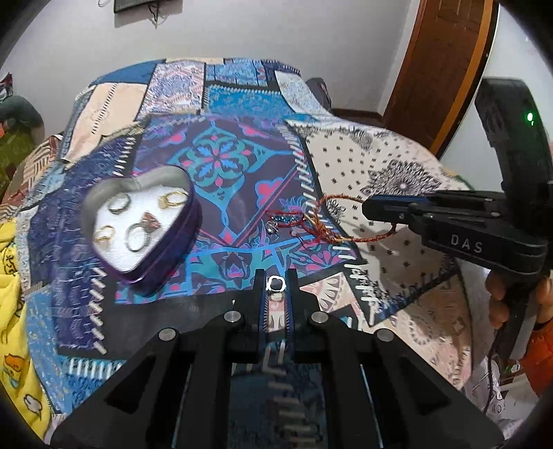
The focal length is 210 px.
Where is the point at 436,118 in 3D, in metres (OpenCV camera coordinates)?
(1.318, -0.865, 1.230)

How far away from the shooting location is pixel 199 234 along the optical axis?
161 mm

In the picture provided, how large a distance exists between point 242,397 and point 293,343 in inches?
2.46

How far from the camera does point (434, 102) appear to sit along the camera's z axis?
46.83 inches

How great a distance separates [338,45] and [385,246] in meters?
1.734

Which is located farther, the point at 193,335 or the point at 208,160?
the point at 208,160

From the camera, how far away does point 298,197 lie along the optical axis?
21.0 cm

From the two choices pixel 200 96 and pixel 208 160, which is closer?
pixel 208 160

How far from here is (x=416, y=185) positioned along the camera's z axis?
21.9 cm

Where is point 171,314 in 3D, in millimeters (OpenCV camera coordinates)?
(-68, 59, 115)

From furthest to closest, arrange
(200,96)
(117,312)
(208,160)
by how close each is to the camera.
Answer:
(200,96) → (208,160) → (117,312)

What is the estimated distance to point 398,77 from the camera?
1428 millimetres

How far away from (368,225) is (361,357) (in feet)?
0.546

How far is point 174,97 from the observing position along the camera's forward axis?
16.85 inches

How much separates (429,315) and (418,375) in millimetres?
143

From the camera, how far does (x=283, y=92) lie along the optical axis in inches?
21.98

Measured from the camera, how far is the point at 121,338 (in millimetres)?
95

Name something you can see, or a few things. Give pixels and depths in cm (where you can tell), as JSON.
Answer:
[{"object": "patchwork bedspread", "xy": [221, 166], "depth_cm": 20.2}, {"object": "pink stone", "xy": [150, 218], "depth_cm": 13.1}, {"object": "small silver ring", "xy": [275, 283]}, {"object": "red cord bracelet", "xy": [290, 221]}, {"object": "purple heart-shaped tin", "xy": [162, 256], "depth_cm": 12.1}]
